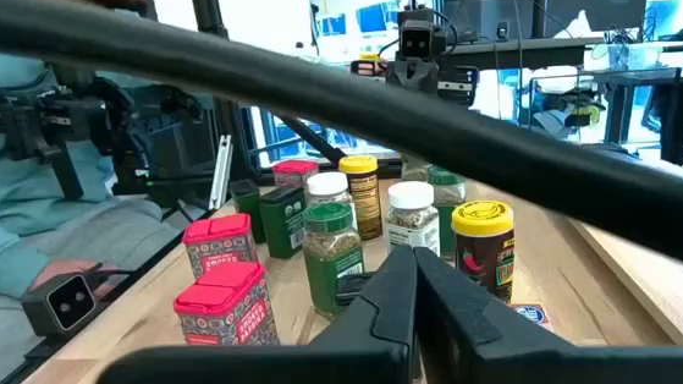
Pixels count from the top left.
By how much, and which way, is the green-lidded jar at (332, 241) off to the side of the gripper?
Left by 0.048m.

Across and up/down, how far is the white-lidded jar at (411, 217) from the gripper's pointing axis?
Right by 0.024m, then down by 0.098m.

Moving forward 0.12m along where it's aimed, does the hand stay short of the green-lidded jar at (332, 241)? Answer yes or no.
Yes.

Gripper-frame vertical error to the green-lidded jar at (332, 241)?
Down by 0.105m.

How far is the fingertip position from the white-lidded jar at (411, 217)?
0.271m.

